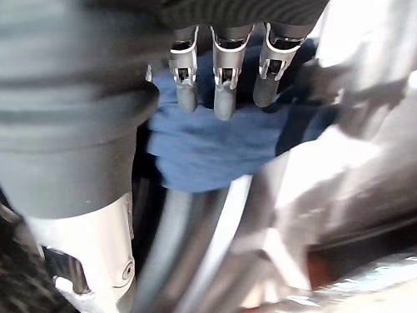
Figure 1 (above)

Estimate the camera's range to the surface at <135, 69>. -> Roughly 6 cm from the viewpoint.
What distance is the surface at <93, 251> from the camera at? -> Roughly 8 cm from the viewpoint.
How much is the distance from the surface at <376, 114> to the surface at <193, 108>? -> About 42 cm apart.
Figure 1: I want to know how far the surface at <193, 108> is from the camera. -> Estimated at 19 cm.
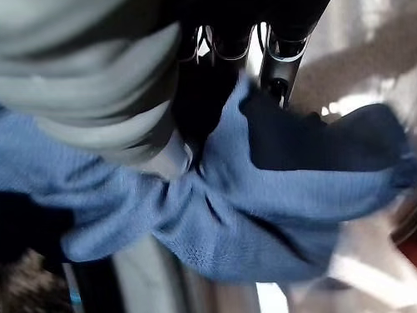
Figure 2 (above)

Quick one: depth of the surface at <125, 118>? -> Around 7 cm.
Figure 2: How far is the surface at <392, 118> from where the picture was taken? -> Maybe 11 cm.
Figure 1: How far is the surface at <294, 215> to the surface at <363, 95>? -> Estimated: 27 cm.
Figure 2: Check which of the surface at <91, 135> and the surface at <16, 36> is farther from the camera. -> Farther: the surface at <91, 135>
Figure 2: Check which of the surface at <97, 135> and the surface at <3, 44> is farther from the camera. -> That would be the surface at <97, 135>.
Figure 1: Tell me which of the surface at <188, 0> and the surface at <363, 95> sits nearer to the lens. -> That's the surface at <188, 0>.
